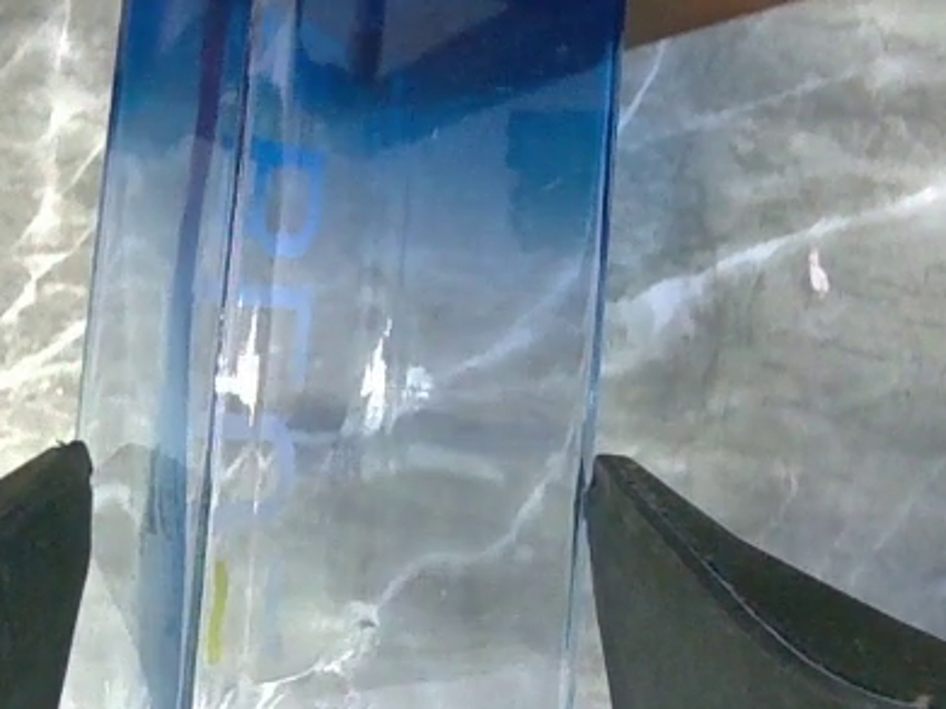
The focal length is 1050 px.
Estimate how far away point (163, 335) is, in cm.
14.5
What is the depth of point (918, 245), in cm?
21.0
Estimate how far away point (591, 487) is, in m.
0.150
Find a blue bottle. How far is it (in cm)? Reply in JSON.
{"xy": [342, 342], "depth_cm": 13.7}
